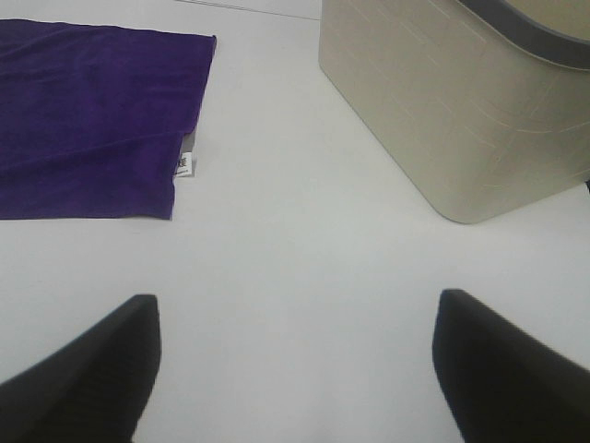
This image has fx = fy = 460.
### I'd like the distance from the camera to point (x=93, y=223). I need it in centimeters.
42.5

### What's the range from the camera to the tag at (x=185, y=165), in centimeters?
47.2

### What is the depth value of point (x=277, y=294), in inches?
15.2

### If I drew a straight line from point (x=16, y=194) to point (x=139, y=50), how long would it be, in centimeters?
24.3

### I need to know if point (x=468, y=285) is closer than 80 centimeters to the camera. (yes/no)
yes

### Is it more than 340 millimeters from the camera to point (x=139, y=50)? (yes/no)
yes

